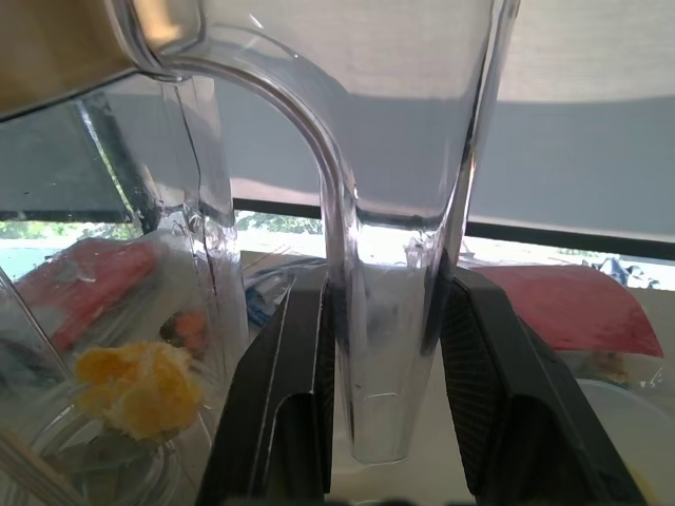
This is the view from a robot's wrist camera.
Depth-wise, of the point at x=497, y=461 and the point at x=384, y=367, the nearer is the point at x=497, y=461.
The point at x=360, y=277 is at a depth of 7.4 cm.
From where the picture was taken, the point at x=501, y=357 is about 6.3 cm away.
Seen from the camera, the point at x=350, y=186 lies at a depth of 7.2 cm.
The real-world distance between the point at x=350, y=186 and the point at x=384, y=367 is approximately 4.3 cm.
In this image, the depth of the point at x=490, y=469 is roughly 6.5 cm.
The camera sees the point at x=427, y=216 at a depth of 7.3 cm.
